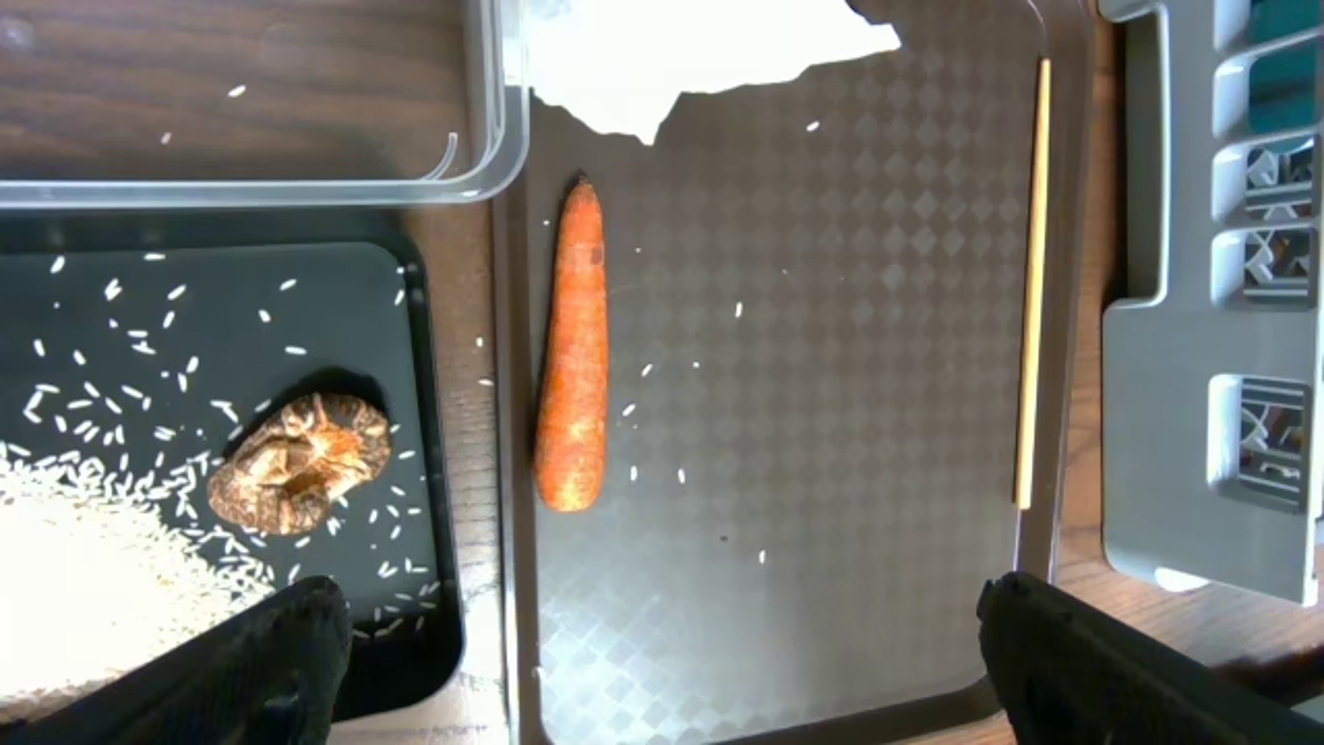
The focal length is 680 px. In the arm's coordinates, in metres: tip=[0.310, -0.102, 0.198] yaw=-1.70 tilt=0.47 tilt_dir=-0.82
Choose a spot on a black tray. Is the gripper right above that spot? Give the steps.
Black tray: pixel (236, 251)
Going straight down, the gripper lands at: (520, 407)
Gap right in the picture ≈ -0.104 m
Gap up in the picture ≈ 0.063 m
Picture right, in the arm's axes = (cos(yaw), sin(yaw)) = (cos(-1.70), sin(-1.70)) = (-0.129, -0.992)
Picture up, in the arm's axes = (-sin(yaw), cos(yaw)) = (0.992, -0.129)
Move = gap right × picture right + gap up × picture up = -0.104 × (-0.129, -0.992) + 0.063 × (0.992, -0.129) = (0.076, 0.095) m
Target = tip + move = (0.310, -0.102) + (0.076, 0.095) = (0.386, -0.007) m
Distance to move = √(0.076² + 0.095²) = 0.122 m
Lined up (within 0.02 m)? 0.122 ≥ 0.02, so no
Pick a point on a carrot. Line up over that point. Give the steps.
Carrot: pixel (572, 414)
Going straight down, the gripper lands at: (520, 407)
Gap right in the picture ≈ 0.018 m
Gap up in the picture ≈ -0.001 m
Picture right, in the arm's axes = (cos(yaw), sin(yaw)) = (cos(-1.70), sin(-1.70)) = (-0.129, -0.992)
Picture up, in the arm's axes = (-sin(yaw), cos(yaw)) = (0.992, -0.129)
Move = gap right × picture right + gap up × picture up = 0.018 × (-0.129, -0.992) + (-0.001) × (0.992, -0.129) = (-0.003, -0.018) m
Target = tip + move = (0.310, -0.102) + (-0.003, -0.018) = (0.307, -0.120) m
Distance to move = √((-0.003)² + (-0.018)²) = 0.018 m
Lined up already (within 0.02 m)? 0.018 < 0.02, so yes
